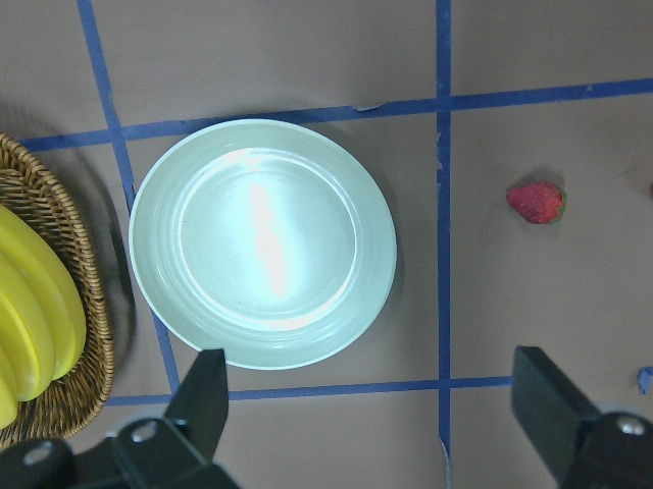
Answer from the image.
(1) Give me the width of the plate seen at 263,243, please.
Solution: 20 centimeters.
